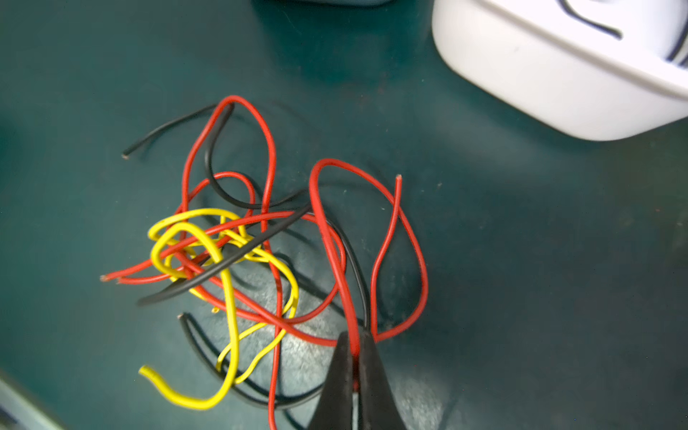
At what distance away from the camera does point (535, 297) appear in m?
0.137

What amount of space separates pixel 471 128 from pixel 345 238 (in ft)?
0.343

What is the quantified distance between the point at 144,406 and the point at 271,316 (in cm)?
11.4

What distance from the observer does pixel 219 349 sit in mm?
148

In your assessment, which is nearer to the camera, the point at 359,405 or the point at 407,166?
the point at 359,405

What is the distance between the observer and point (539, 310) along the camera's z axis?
13.6cm

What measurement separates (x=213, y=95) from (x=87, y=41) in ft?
0.407

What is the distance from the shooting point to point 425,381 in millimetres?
135

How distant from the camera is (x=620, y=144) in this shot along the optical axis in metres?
0.147

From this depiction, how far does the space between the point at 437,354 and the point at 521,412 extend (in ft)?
0.163

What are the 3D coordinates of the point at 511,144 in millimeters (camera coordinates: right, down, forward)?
(98, -37, 152)

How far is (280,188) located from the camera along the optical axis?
0.161 metres

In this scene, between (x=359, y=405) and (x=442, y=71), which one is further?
(x=442, y=71)

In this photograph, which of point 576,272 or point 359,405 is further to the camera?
point 576,272

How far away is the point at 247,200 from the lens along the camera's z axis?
0.162 metres

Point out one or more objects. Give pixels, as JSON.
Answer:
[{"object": "red cable", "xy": [335, 253]}]

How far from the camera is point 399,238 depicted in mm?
149

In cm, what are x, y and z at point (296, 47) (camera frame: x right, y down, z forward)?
(-4.4, -11.0, 17.7)
